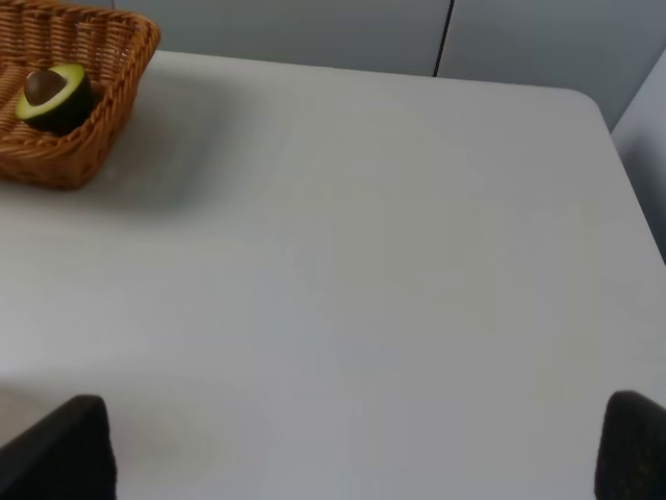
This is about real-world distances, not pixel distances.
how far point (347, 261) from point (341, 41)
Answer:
34.3 centimeters
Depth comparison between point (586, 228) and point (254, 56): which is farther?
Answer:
Point (254, 56) is deeper.
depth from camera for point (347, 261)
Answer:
Roughly 48.6 centimeters.
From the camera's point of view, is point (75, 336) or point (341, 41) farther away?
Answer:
Point (341, 41).
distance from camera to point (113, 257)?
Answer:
Estimated at 47.0 centimeters.
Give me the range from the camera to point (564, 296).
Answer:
About 48.1 centimeters.
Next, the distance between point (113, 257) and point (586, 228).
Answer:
38.2 centimeters or so.
